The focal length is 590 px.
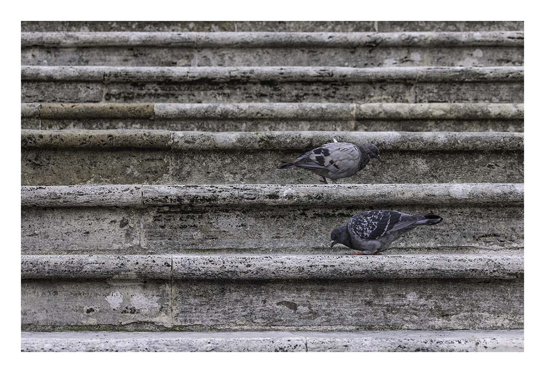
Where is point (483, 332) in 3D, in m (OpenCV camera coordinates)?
(1.13, 0.78, 3.13)

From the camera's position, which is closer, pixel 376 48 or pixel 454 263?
pixel 454 263

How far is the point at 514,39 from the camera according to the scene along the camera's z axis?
5.37 meters

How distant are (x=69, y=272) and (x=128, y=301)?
0.35 m

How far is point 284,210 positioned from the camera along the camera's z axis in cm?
357

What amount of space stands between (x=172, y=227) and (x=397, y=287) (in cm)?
136

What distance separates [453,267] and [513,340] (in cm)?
46

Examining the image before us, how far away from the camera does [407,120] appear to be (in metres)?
4.64

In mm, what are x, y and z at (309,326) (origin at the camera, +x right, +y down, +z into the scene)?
(201, 763, 3180)

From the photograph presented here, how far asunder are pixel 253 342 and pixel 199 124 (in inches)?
86.8

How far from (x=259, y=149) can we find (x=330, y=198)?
71cm

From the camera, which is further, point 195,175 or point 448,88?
point 448,88

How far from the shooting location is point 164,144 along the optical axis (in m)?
3.91

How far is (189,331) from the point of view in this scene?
10.4 feet

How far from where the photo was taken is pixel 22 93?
16.1ft

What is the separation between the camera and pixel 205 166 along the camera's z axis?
3.97 m

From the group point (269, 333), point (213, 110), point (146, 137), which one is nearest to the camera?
point (269, 333)

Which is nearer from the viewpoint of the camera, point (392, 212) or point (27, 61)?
point (392, 212)

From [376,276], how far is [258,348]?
2.47 ft

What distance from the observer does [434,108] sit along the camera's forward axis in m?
4.58

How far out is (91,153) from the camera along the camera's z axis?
3.94 meters

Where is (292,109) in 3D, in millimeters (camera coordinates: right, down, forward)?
(157, -603, 4562)

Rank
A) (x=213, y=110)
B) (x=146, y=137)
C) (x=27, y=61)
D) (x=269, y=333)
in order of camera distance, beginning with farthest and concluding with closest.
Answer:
(x=27, y=61) → (x=213, y=110) → (x=146, y=137) → (x=269, y=333)
